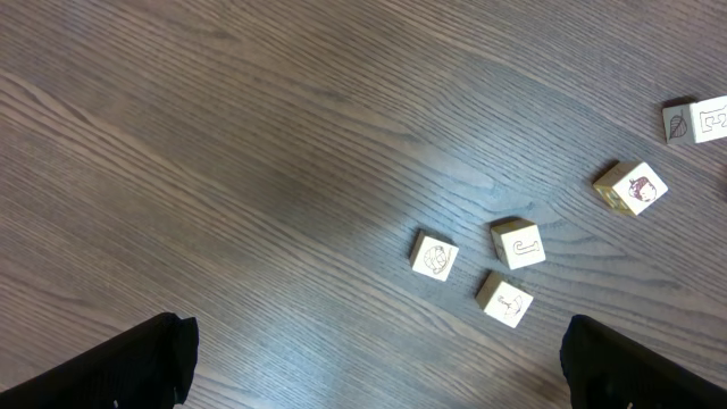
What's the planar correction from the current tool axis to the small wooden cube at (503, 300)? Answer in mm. 112 right and 127 down
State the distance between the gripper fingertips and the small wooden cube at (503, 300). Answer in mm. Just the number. 234
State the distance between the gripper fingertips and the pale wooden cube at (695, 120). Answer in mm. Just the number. 318
